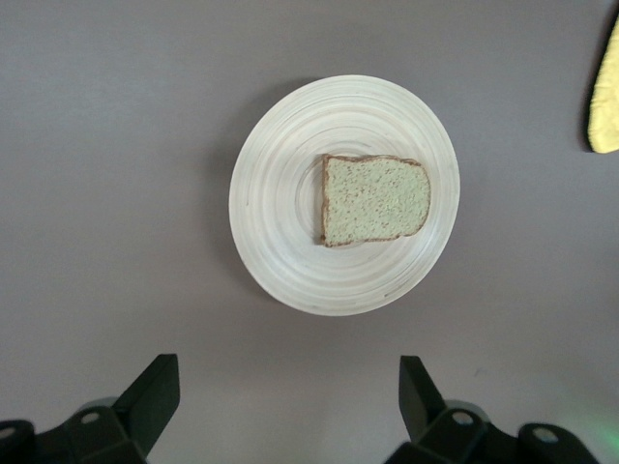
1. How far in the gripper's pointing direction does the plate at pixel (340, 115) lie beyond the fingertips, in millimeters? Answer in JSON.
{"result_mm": 307}
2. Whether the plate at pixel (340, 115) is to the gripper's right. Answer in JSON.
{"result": true}
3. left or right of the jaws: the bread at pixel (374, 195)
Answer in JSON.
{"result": "right"}
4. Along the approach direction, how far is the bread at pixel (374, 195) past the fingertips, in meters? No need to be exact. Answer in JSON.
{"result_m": 0.33}
